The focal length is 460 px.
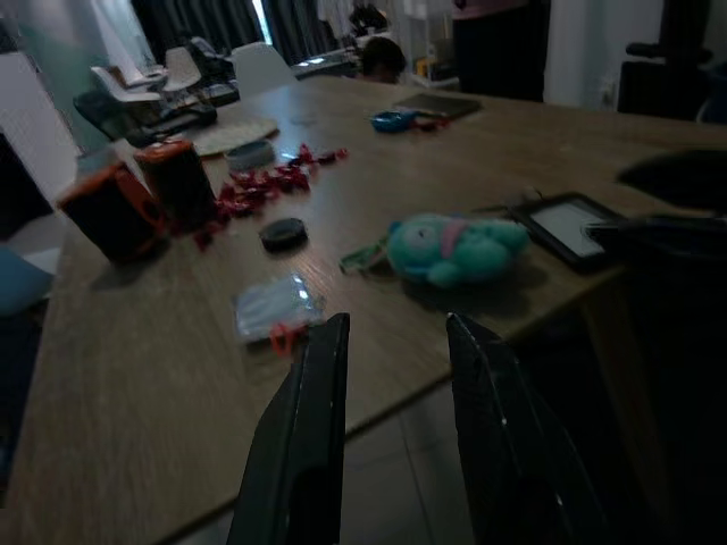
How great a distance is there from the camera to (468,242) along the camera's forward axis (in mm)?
322

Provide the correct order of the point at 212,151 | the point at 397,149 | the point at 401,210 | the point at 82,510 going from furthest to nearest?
the point at 212,151
the point at 397,149
the point at 401,210
the point at 82,510

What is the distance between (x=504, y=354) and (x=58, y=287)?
0.553m

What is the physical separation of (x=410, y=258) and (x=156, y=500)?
0.216 meters

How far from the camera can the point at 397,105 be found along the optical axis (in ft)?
2.631

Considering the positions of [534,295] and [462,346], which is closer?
[462,346]

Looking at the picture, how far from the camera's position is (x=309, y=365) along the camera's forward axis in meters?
0.084

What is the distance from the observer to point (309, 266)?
420 millimetres

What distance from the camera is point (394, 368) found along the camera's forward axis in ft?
0.956

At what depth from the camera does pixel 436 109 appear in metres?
0.733

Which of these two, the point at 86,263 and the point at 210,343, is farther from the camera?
the point at 86,263

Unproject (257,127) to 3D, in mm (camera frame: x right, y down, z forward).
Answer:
(-217, -291, 907)

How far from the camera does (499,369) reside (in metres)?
0.082

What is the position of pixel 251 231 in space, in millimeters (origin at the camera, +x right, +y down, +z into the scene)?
(-130, -50, 517)

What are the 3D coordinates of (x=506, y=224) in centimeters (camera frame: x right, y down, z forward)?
(10.1, -3.7, 33.7)

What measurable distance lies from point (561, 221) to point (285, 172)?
0.380 meters

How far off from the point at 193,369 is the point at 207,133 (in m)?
0.757

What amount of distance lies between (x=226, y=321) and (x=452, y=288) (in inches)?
7.16

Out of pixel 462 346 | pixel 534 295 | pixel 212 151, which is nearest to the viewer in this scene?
pixel 462 346

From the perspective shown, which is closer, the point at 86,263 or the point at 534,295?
the point at 534,295

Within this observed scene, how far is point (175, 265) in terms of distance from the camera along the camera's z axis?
1.593ft

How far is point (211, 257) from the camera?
1.583ft

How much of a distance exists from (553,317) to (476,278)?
56 mm
